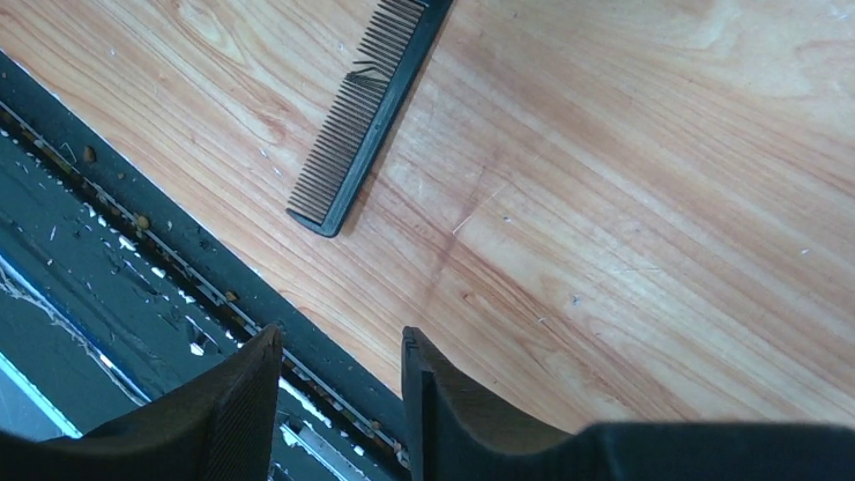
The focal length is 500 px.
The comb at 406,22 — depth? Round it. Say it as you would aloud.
Eighteen centimetres.
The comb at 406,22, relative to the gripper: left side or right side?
Right.
